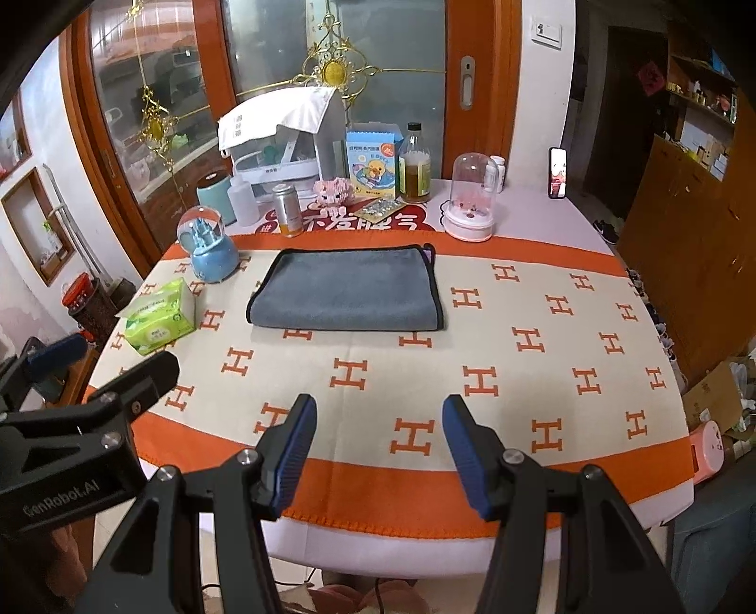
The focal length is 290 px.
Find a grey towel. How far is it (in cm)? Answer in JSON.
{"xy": [384, 288], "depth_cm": 45.3}
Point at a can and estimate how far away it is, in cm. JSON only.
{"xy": [284, 195], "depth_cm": 51.4}
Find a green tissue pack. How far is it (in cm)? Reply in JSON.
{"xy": [161, 316], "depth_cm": 38.2}
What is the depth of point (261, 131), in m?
0.515
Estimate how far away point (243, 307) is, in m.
0.462
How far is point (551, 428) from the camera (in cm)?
30.5
